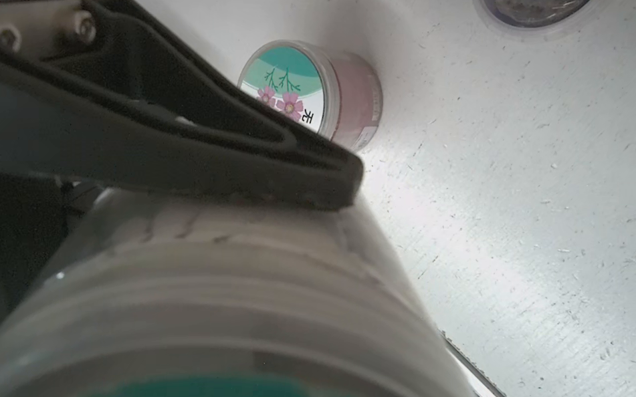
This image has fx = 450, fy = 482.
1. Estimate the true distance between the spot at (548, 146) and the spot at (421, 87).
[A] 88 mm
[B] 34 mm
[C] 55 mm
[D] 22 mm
A
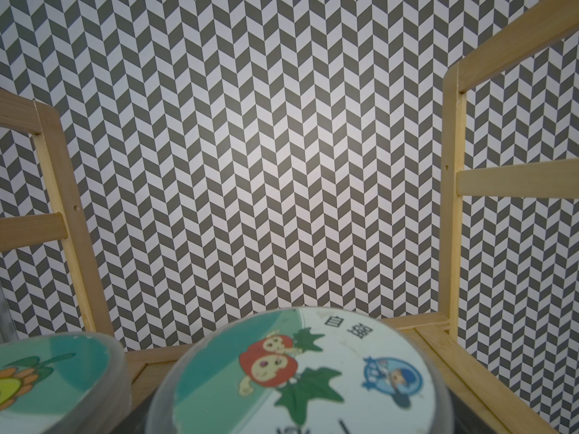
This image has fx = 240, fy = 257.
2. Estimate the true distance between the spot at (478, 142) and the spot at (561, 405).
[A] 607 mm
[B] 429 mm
A
